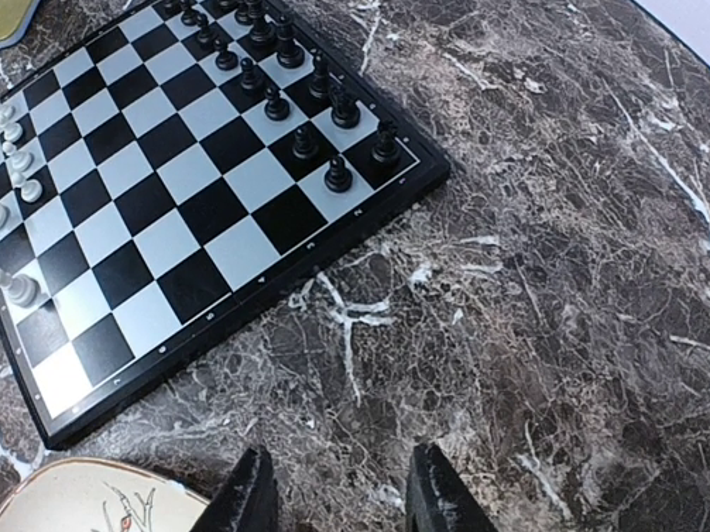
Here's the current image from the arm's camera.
The lateral shift required before the jaws line up with the board at (178, 219) is 94mm left.
Projected onto the approach axis, the distance from the fingertips to the white pawn at (21, 289) comes to 140mm.
The forward offset of the board at (178, 219) from the gripper's fingertips along the approach axis is 180mm.
